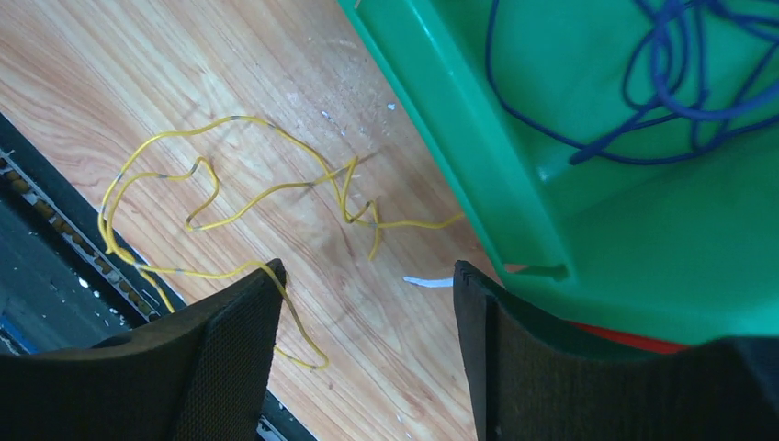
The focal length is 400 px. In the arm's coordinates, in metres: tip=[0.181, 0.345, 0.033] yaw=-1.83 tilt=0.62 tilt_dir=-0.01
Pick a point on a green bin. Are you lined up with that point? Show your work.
Green bin: pixel (661, 248)
Spot straight below the gripper: (379, 253)
Offset right in the image ≈ 0.083 m
Offset up in the image ≈ 0.024 m
Image right, in the arm's axes = (cos(yaw), sin(yaw)) = (cos(-1.83), sin(-1.83)) = (-0.256, -0.967)
Image up, in the arm's axes = (-sin(yaw), cos(yaw)) = (0.967, -0.256)
Move = offset right * image right + offset up * image up = 0.083 * (-0.256, -0.967) + 0.024 * (0.967, -0.256) = (0.002, -0.086) m
Goal = tip + move = (0.181, 0.345) + (0.002, -0.086) = (0.183, 0.259) m
Distance to move = sqrt(0.002^2 + (-0.086)^2) = 0.086 m
Lined up (within 0.02 m)? 0.086 >= 0.02, so no
